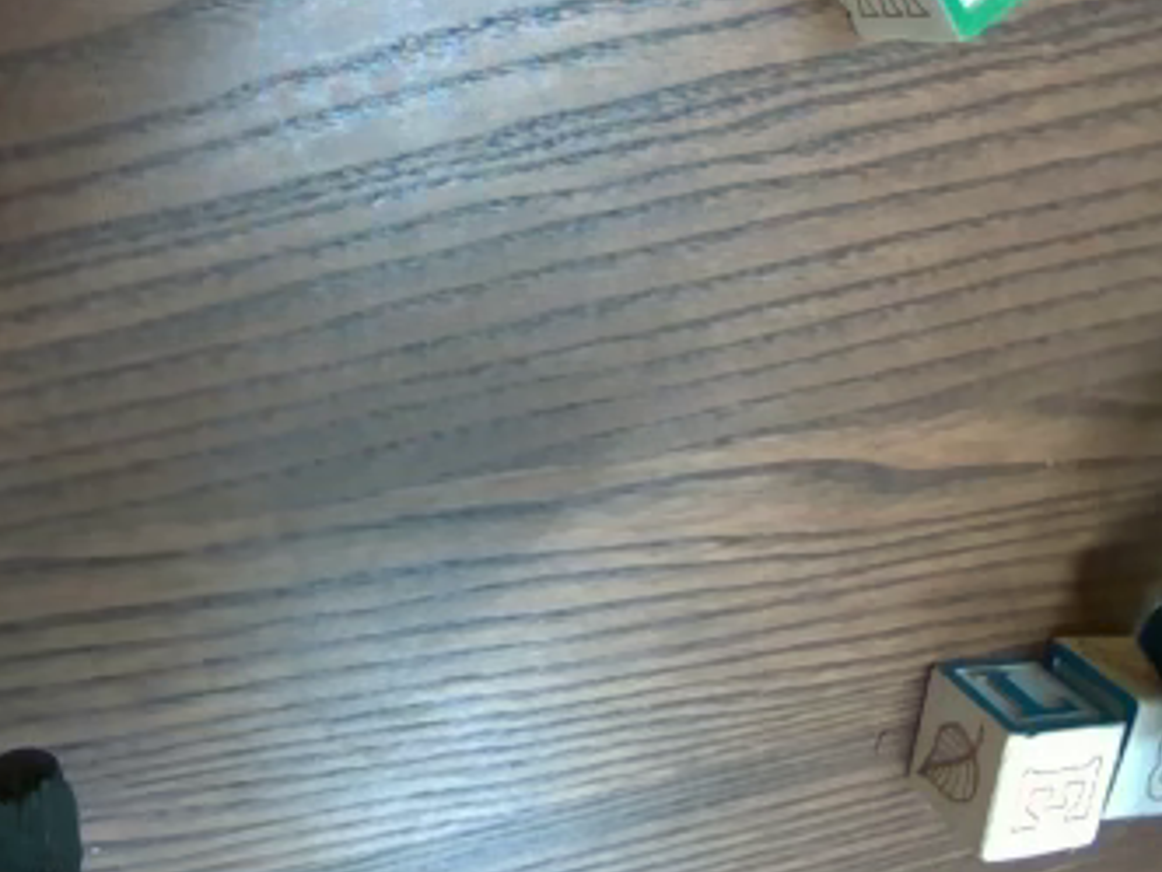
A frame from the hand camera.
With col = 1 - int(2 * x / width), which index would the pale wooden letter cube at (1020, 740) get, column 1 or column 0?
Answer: column 0
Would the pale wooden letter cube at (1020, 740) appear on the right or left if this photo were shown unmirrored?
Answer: right
